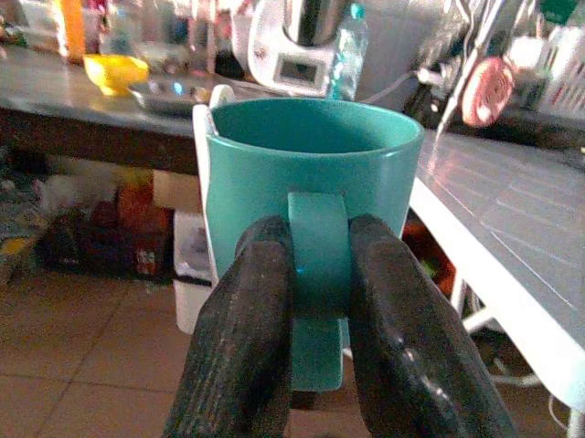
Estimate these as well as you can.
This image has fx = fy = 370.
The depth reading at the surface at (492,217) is 460 mm.
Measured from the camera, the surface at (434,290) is 67 mm away.
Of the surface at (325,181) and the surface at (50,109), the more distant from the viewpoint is the surface at (50,109).
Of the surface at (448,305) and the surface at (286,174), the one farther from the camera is the surface at (286,174).
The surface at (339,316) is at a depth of 82 mm.
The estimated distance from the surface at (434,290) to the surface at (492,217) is 452 mm.
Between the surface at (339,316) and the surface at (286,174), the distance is 38 mm.
